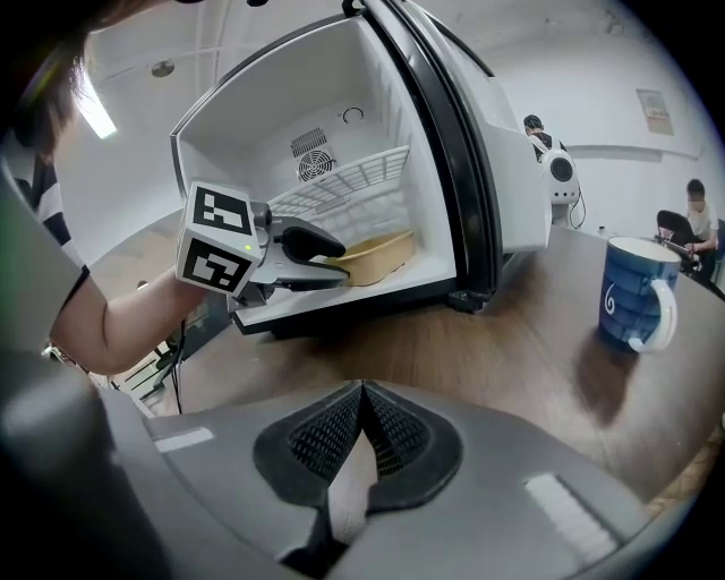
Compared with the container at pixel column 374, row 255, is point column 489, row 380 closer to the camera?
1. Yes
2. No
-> 1.
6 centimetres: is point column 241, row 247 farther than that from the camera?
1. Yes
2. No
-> 1.
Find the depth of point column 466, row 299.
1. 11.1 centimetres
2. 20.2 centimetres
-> 2.
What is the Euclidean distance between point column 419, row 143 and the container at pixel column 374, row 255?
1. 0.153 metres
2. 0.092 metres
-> 1.
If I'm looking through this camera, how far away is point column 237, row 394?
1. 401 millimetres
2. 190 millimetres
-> 2.
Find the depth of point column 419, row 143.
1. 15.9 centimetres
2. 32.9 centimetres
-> 1.
